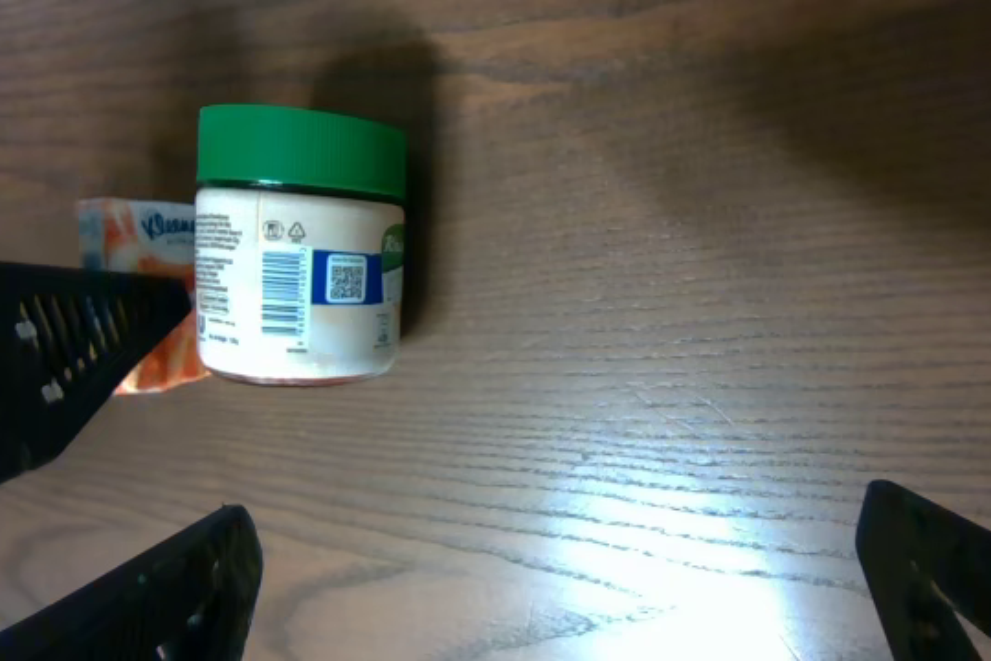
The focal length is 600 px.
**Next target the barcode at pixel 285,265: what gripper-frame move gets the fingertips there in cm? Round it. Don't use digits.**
left by eight centimetres / up by one centimetre / forward by ten centimetres

